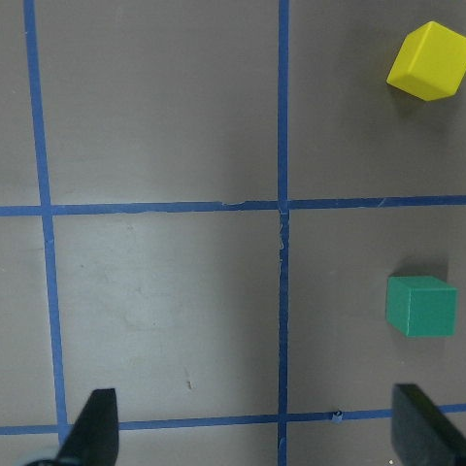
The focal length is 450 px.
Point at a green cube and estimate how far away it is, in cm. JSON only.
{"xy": [421, 306], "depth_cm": 43.9}
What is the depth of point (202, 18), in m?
0.432
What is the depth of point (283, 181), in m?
0.462
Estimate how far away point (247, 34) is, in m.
0.436
